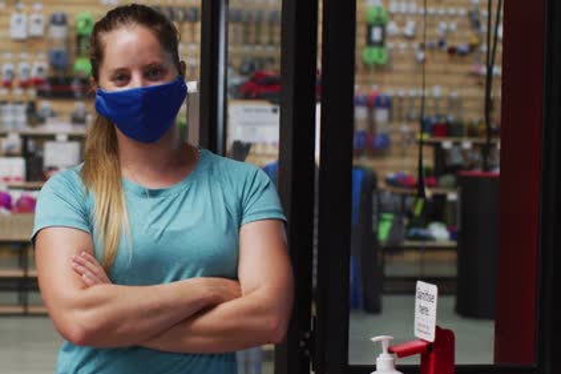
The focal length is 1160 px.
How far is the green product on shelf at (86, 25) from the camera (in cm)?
1174.2
